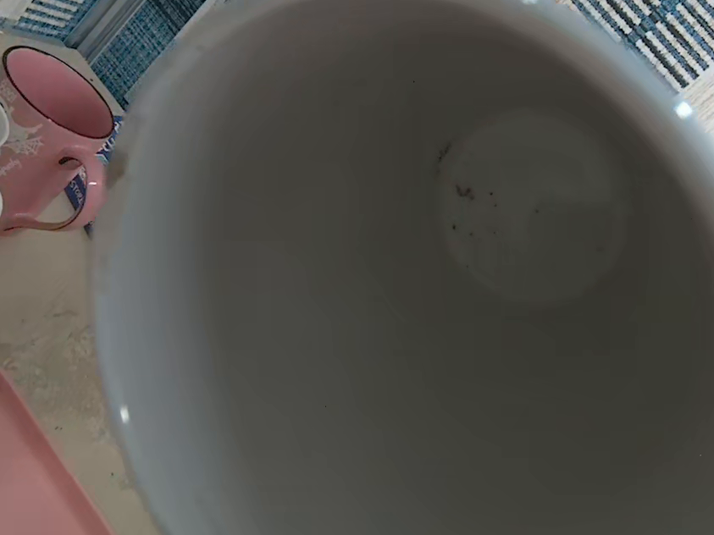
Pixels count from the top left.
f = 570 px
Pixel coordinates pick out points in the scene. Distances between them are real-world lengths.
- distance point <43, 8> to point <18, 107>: 41.0 centimetres
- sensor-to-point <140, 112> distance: 6.7 centimetres
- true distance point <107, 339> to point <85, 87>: 45.1 centimetres
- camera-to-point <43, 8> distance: 70.5 centimetres
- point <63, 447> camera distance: 40.8 centimetres
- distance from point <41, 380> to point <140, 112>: 41.6 centimetres
